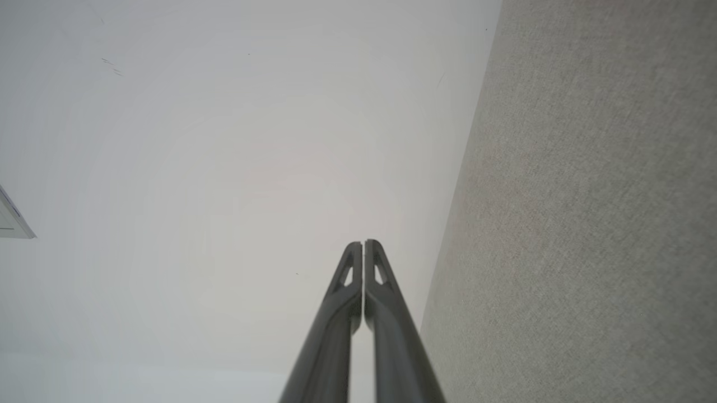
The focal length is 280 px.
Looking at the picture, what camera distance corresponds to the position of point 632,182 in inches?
5.34

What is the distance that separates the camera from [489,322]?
10.97 inches

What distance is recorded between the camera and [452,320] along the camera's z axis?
0.39 m

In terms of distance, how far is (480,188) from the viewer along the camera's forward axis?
0.32 m

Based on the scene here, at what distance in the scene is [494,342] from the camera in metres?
0.26

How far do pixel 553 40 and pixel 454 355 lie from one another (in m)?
0.37

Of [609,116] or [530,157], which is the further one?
[530,157]

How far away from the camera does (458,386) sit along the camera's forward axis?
0.35m

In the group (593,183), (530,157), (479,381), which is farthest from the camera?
(479,381)

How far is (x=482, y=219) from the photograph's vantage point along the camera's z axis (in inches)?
12.09

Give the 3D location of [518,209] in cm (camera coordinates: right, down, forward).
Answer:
(14.0, 0.8, 23.6)

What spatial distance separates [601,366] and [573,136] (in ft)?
0.46

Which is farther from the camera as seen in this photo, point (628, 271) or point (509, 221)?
point (509, 221)

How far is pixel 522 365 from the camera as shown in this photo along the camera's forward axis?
0.720 feet

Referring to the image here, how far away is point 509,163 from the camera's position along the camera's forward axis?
0.26m

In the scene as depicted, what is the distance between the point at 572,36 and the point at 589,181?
0.10m

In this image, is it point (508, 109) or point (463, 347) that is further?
point (463, 347)

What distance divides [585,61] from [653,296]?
0.464ft

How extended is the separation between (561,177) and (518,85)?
111 millimetres

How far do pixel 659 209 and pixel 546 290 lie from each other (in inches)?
3.76

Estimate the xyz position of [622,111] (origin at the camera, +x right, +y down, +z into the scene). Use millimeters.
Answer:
(142, -47, 142)

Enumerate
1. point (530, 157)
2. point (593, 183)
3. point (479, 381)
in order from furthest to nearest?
1. point (479, 381)
2. point (530, 157)
3. point (593, 183)

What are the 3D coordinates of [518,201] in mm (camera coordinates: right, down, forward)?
(140, 2, 237)
